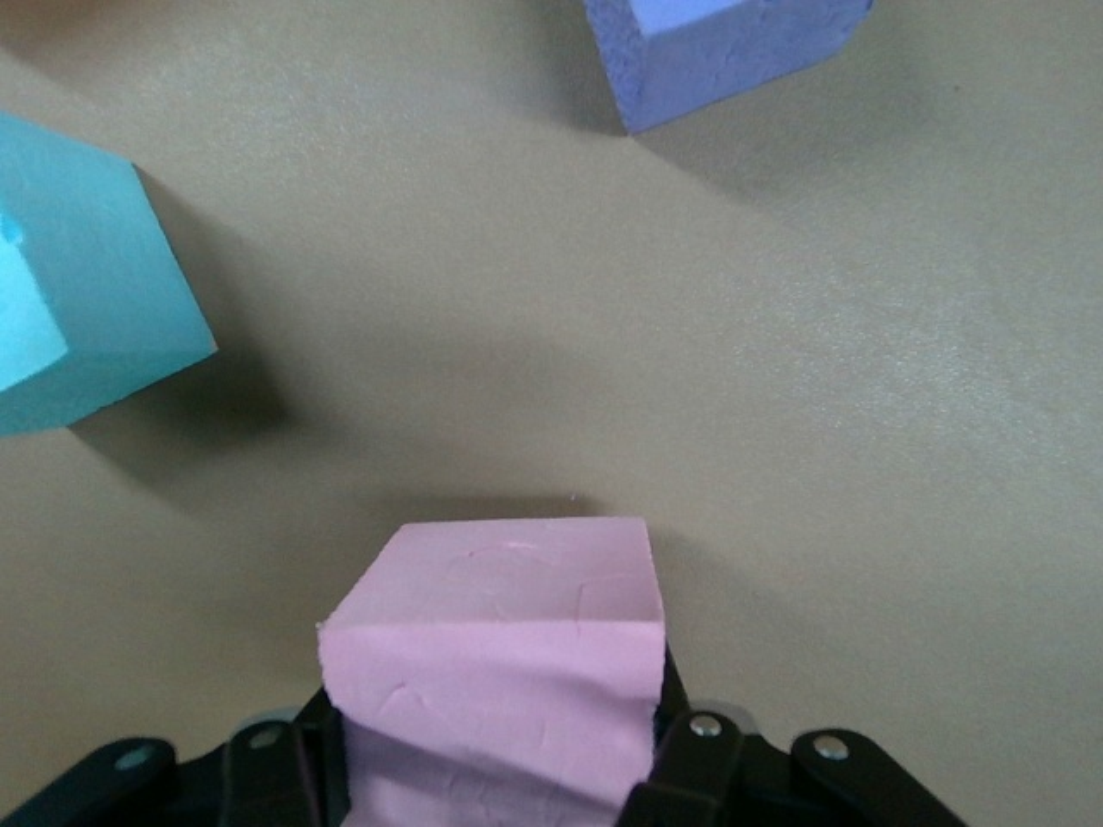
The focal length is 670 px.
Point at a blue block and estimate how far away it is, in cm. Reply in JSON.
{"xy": [100, 317], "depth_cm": 15.5}
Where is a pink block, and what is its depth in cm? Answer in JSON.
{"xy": [492, 653], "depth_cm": 11.6}
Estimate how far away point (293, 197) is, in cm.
19.3
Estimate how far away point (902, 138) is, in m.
0.18
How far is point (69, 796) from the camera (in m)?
0.10
